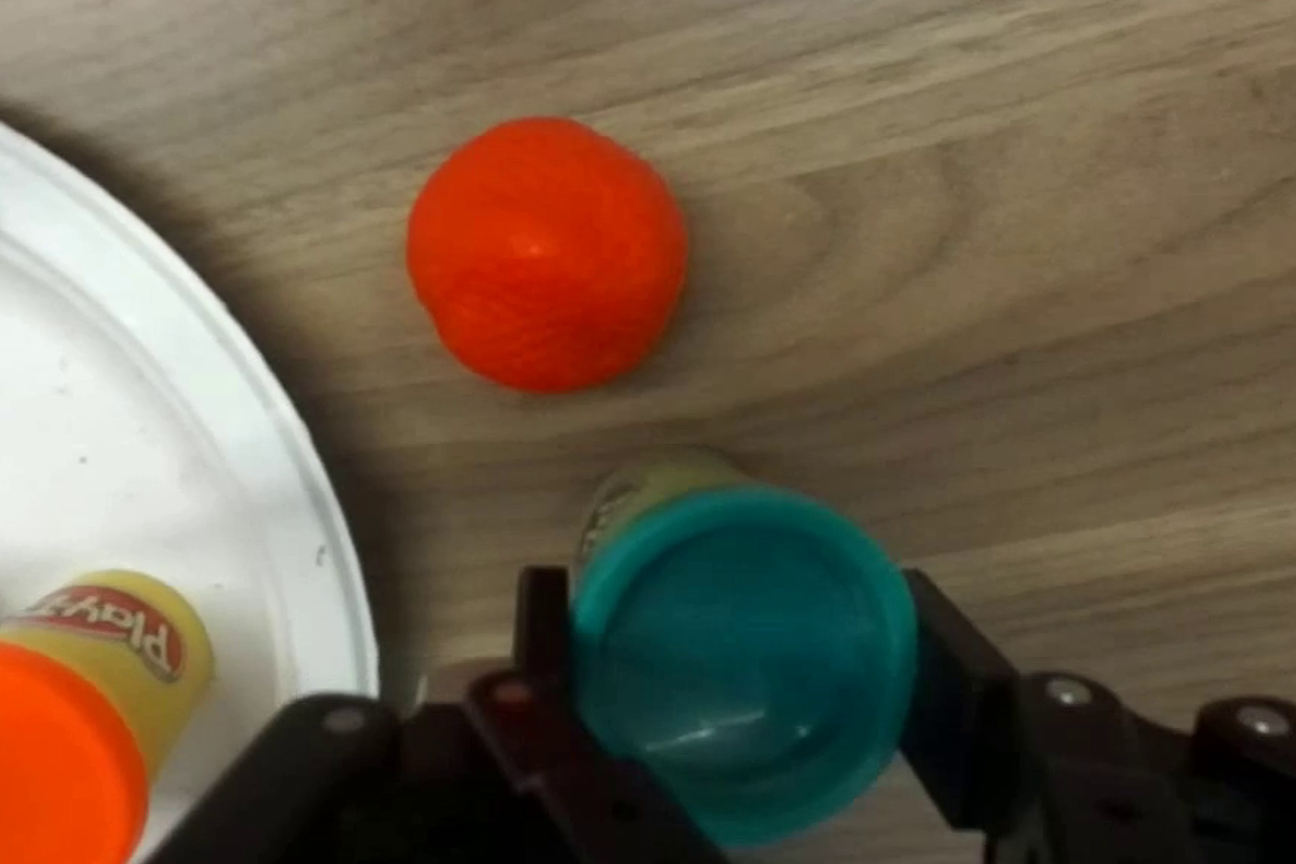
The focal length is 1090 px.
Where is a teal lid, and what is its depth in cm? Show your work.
Location: (741, 599)
Endpoints: (616, 539), (883, 766)
Apparent size = sqrt((883 - 616)**2 + (766 - 539)**2) = 350 px
Physical size ~ 4.8 cm
Depth = focal length * physical size / apparent size = 1090 * 4.8 / 350 = 14.9 cm
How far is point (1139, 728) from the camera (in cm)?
13.0
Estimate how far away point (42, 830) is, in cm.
18.2
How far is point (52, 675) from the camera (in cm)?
17.4
